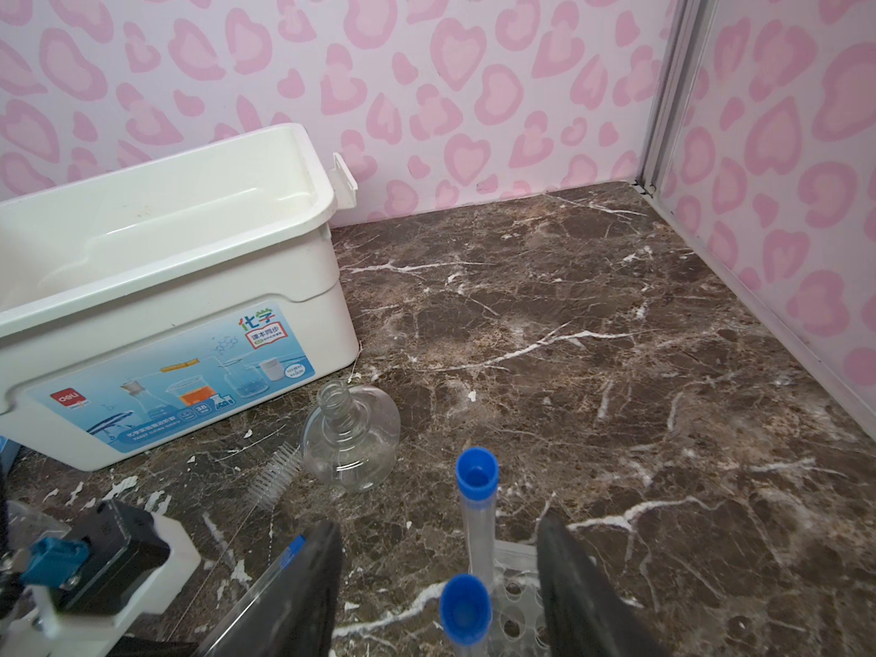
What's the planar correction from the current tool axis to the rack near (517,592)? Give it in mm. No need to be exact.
54 right, 161 down

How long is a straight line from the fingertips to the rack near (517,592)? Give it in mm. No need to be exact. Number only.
188

